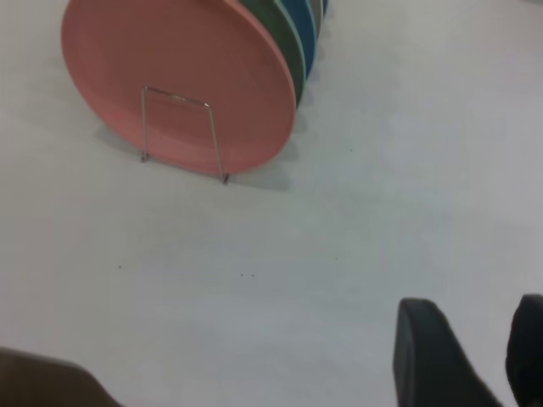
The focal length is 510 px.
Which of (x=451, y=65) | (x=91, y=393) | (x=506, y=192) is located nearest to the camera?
(x=91, y=393)

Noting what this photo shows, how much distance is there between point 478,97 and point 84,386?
1.639 ft

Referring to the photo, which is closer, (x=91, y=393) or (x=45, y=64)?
(x=91, y=393)

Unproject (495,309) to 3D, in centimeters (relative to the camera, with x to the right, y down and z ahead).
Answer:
(20.2, 9.1, 46.1)

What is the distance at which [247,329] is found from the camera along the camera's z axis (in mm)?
434

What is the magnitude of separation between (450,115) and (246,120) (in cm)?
24.5

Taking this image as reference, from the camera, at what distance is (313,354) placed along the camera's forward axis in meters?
0.43

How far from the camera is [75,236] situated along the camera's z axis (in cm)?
46.5

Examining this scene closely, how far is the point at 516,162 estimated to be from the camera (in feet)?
1.80

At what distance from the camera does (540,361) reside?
0.12 m

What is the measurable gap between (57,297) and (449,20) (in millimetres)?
556

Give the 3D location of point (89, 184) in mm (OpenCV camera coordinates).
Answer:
(-169, -22, 494)

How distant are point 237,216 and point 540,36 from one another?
465mm

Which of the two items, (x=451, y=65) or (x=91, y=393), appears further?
(x=451, y=65)

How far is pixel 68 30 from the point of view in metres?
0.42

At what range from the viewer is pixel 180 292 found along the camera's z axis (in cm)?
44.6

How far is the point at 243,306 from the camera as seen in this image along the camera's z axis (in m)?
0.44

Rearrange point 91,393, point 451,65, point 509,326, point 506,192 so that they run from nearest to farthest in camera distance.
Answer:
point 91,393 < point 509,326 < point 506,192 < point 451,65

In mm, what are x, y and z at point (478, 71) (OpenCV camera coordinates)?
(248, -160, 613)

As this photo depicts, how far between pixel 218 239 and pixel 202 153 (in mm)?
93

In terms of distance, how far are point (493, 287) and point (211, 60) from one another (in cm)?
32.1

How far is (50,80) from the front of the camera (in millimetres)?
555
